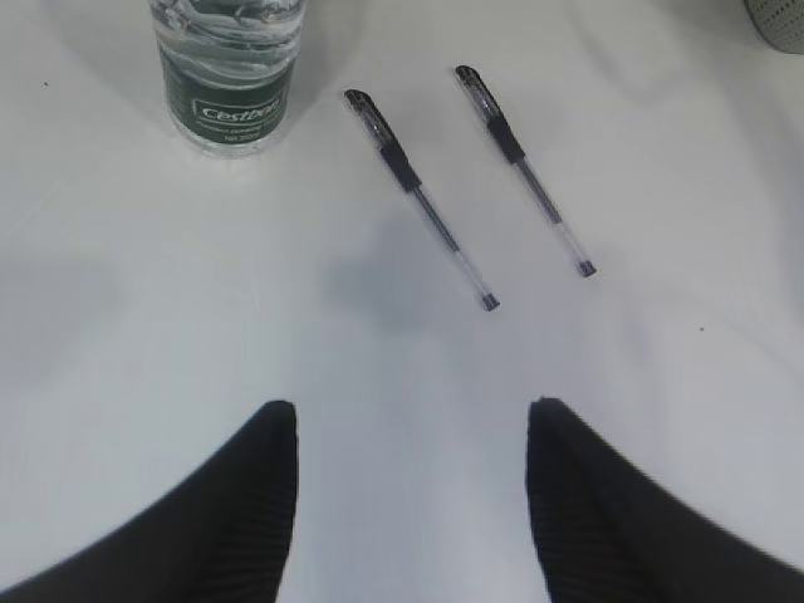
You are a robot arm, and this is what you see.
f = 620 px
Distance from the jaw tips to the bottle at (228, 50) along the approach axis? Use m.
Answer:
0.156 meters
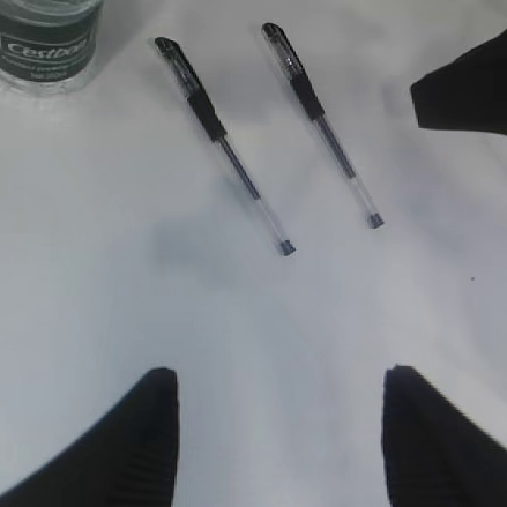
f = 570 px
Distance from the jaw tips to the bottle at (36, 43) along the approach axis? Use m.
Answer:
0.170 meters
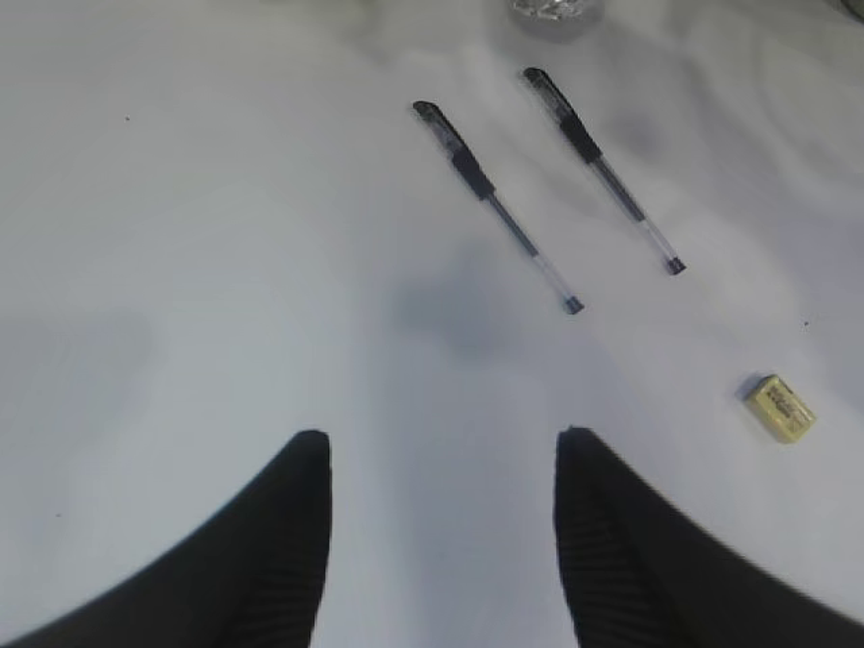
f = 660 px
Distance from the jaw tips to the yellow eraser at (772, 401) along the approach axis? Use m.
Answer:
0.224 meters
